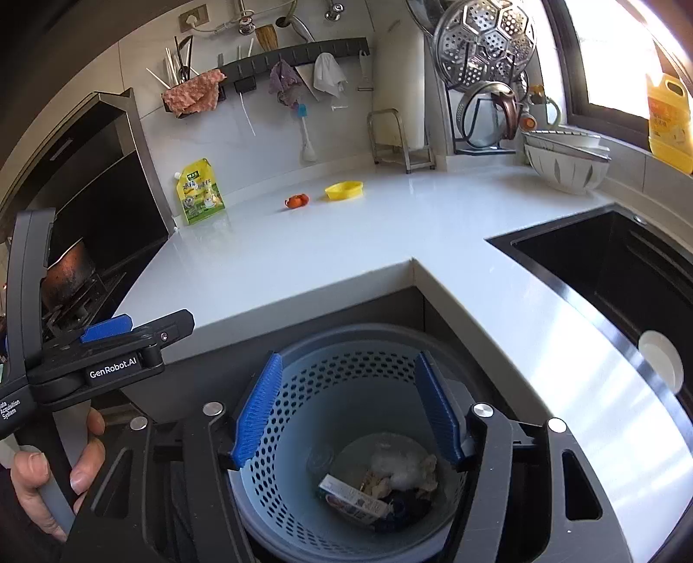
Looking at this photo, is the small carton at <353, 498> farther from the camera than the pot rack at <485, 151>? Answer: no
Looking at this photo, is point <140, 400> farther from the camera than point <256, 412>? Answer: yes
Looking at this photo, is point <337, 143> farther from the camera than the blue perforated trash basket at <303, 381>? Answer: yes
